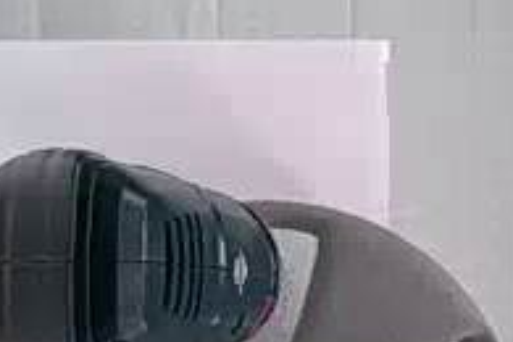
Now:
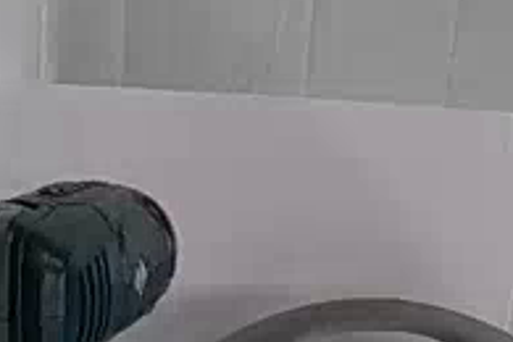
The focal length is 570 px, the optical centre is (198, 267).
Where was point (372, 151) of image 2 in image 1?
[235, 84]
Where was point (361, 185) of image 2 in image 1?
[229, 116]
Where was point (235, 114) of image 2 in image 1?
[104, 58]
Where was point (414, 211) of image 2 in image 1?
[281, 137]
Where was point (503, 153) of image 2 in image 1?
[354, 78]
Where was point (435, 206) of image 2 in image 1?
[300, 131]
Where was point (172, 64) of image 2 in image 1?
hidden
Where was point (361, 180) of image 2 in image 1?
[229, 111]
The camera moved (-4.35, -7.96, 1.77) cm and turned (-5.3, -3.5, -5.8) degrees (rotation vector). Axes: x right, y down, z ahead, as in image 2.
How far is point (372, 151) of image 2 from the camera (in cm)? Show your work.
In image 1: (235, 84)
Lens distortion: small
With the camera's turn undone = (235, 84) rotated by (5.3, 3.5, 5.8) degrees = (294, 29)
Parallax in y = 29 − 151 = -122 px
Pixels from centre = 29 − 267 = -238 px
Depth = (focal length × move down − pixels from centre × move ahead) ÷ parallax = (570 × (-7.96) − (-238) × 1.77) ÷ (-122) = (-4537.2 − (-421.26)) ÷ (-122) = -4115.94 ÷ (-122) = 33.7 cm
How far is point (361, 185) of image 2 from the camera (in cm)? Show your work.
In image 1: (229, 116)
Lens distortion: small
With the camera's turn undone = (229, 116) rotated by (5.3, 3.5, 5.8) degrees = (284, 63)
Parallax in y = 63 − 185 = -122 px
Pixels from centre = 63 − 267 = -204 px
Depth = (focal length × move down − pixels from centre × move ahead) ÷ parallax = (570 × (-7.96) − (-204) × 1.77) ÷ (-122) = (-4537.2 − (-361.08)) ÷ (-122) = -4176.12 ÷ (-122) = 34.2 cm
